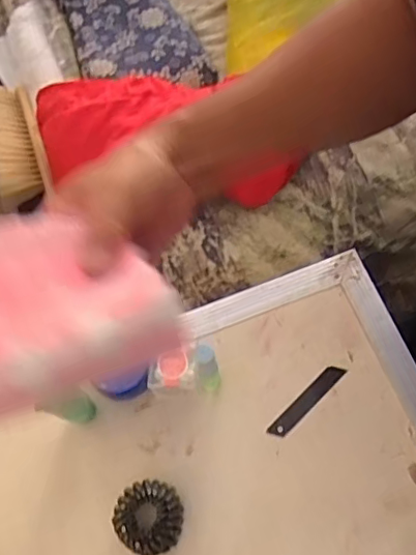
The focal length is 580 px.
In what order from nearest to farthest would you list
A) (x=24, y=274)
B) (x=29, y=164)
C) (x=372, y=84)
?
(x=24, y=274) → (x=372, y=84) → (x=29, y=164)

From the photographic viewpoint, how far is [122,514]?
53.5cm

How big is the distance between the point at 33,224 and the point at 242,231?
0.465 metres

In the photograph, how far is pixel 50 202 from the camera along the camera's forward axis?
15.01 inches

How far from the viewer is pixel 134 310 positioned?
1.078ft

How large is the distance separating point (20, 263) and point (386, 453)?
0.411m

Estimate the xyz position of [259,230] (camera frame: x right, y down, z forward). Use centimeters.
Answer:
(7.0, -6.5, 79.7)

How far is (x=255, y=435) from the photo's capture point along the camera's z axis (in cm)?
58.8

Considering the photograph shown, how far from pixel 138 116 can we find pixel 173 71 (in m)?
0.134

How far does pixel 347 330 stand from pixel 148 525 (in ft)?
0.922

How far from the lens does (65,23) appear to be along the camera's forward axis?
37.73 inches

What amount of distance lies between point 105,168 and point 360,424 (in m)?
0.370

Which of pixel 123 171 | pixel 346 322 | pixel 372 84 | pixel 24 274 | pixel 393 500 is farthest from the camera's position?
pixel 346 322

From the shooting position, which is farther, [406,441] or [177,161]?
[406,441]

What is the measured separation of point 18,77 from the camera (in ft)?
3.110

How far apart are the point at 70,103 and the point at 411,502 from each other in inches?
25.63

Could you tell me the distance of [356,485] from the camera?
1.843 feet

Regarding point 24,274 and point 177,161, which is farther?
point 177,161

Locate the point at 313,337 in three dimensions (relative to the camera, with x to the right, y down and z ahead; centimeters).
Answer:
(11.3, 6.4, 62.5)

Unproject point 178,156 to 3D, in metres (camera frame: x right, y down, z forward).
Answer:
(-0.021, -0.086, 0.414)

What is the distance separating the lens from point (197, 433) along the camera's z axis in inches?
23.22

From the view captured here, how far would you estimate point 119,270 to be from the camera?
34.9 cm
